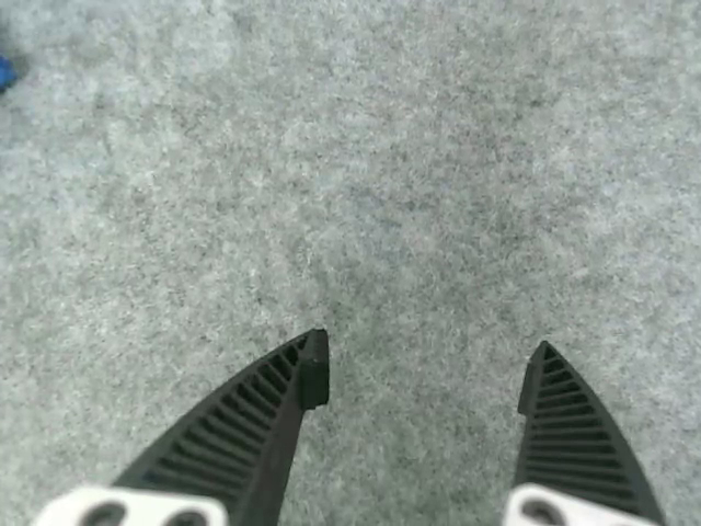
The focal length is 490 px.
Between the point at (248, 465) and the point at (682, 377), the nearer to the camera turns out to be the point at (248, 465).
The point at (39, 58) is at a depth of 16.3 centimetres.
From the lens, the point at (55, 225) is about 15.5 centimetres away.
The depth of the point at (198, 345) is 14.9 centimetres.
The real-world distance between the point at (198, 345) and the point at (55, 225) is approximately 6.0 centimetres.
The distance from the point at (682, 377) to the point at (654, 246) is 4.1 centimetres.
